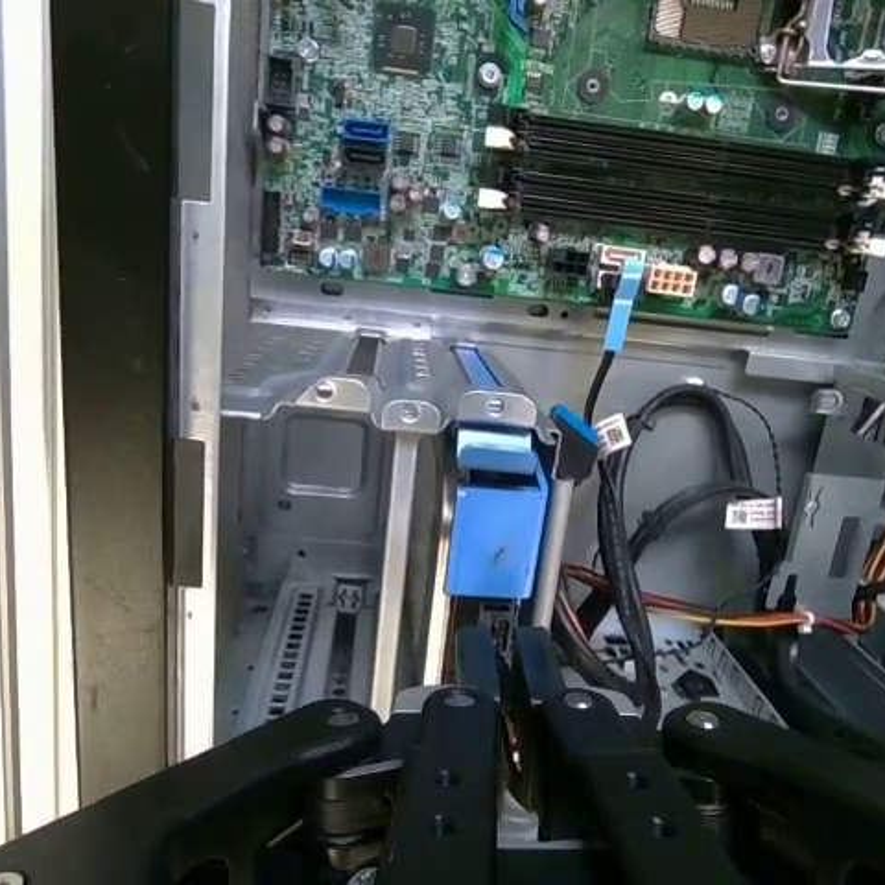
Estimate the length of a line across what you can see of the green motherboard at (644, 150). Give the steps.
True size ~ 23.5 cm
Endpoints: (260, 109), (865, 174)
Apparent size = sqrt((865 - 260)**2 + (174 - 109)**2) = 608 px
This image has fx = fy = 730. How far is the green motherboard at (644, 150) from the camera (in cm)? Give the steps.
Depth = focal length * true size / apparent size = 730 * 23.5 / 608 = 28.2 cm
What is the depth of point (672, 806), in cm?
8.3
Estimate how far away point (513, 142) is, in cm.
26.5
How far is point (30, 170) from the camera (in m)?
0.284
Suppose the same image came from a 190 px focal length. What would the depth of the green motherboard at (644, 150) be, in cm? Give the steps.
Depth = focal length * true size / apparent size = 190 * 23.5 / 608 = 7.3 cm
